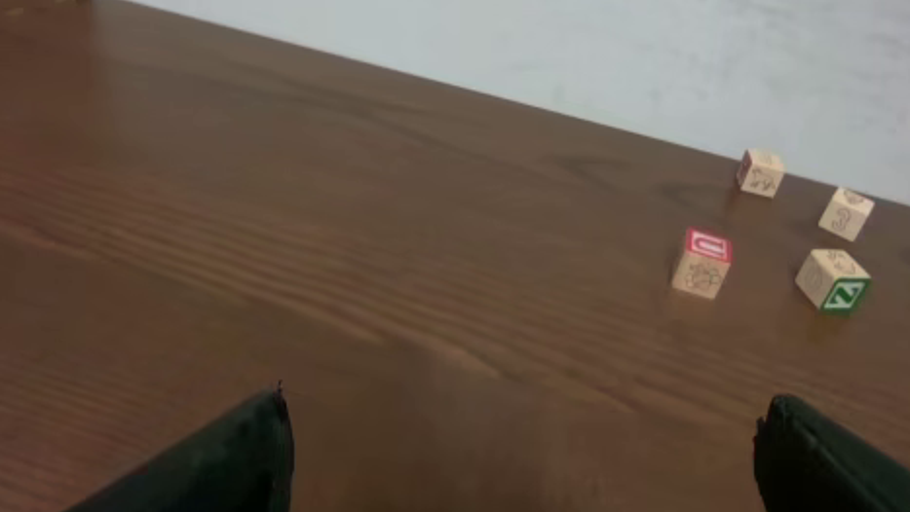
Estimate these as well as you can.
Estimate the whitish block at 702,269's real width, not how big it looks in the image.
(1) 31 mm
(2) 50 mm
(1)
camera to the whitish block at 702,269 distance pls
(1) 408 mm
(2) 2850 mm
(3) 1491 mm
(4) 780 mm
(1)
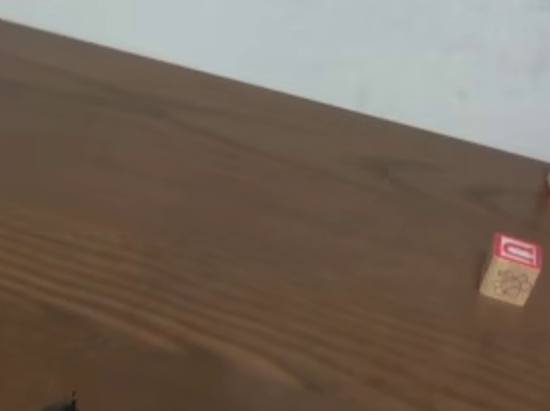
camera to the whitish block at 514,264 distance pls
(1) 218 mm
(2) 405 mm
(2)
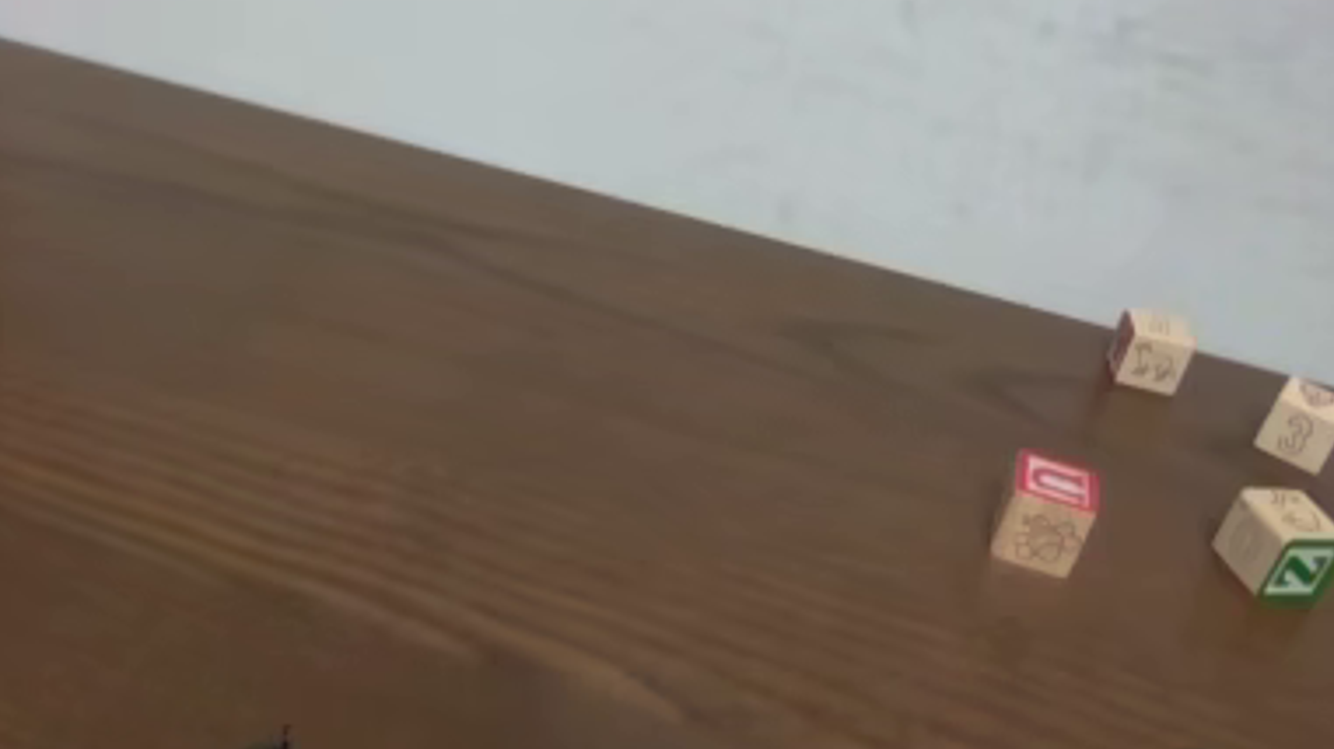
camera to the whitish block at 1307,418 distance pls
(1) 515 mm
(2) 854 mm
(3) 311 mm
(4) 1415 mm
(1)
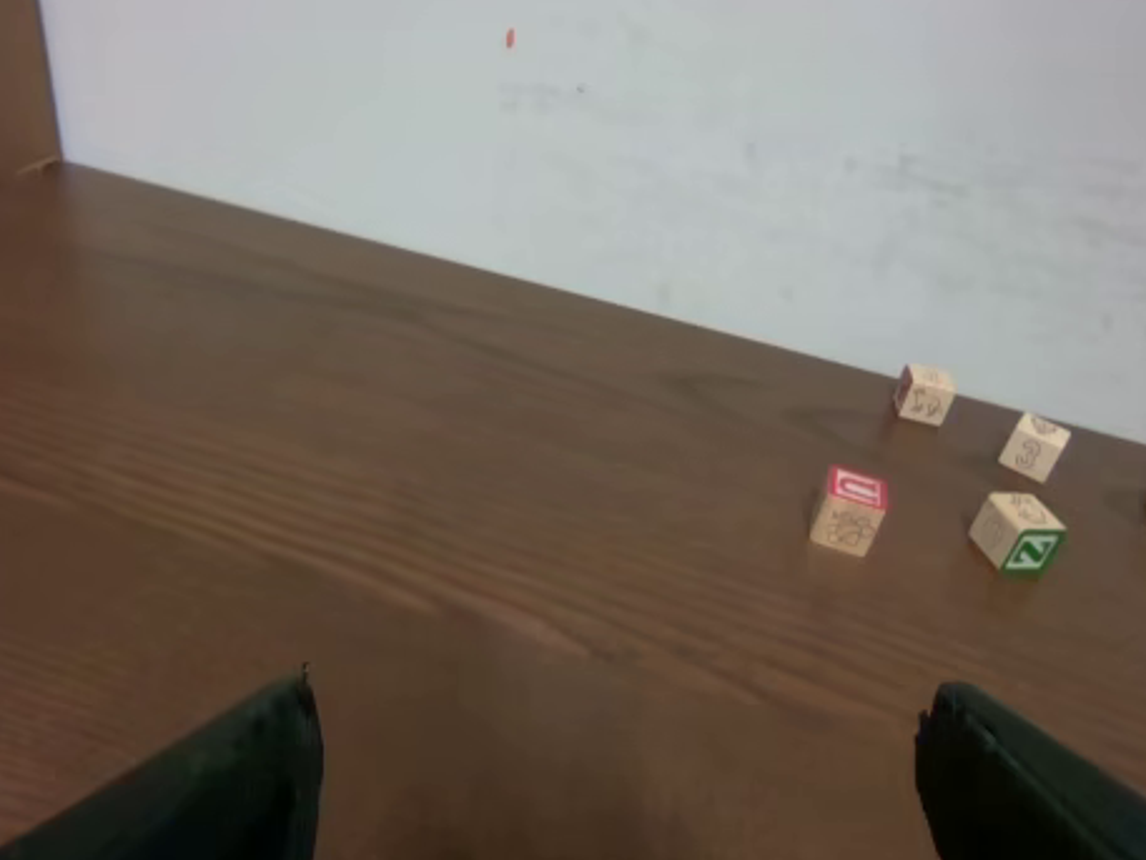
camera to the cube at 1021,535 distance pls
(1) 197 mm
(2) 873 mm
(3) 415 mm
(3)
